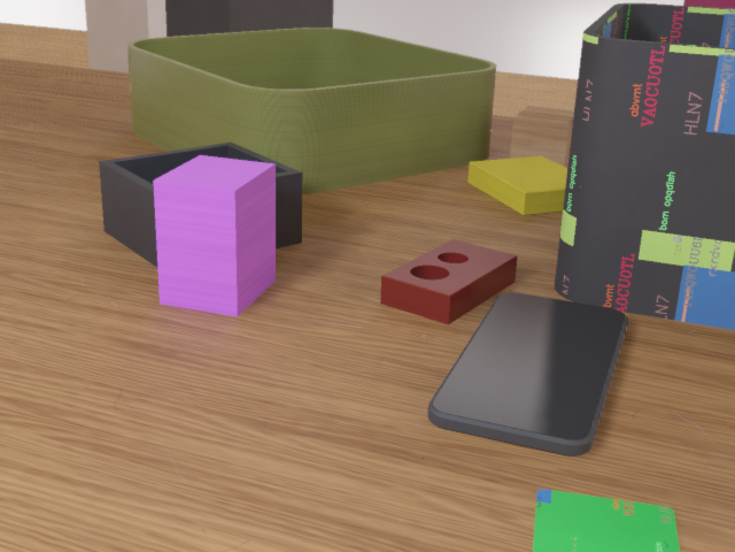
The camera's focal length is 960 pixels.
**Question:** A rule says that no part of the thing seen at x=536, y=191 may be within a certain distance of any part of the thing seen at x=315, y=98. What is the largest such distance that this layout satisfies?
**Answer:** 4.1 centimeters.

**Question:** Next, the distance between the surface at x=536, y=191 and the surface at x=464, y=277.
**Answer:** 18.9 centimeters.

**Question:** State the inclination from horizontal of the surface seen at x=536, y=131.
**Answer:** 90°.

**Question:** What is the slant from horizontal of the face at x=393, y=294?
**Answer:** 90°.

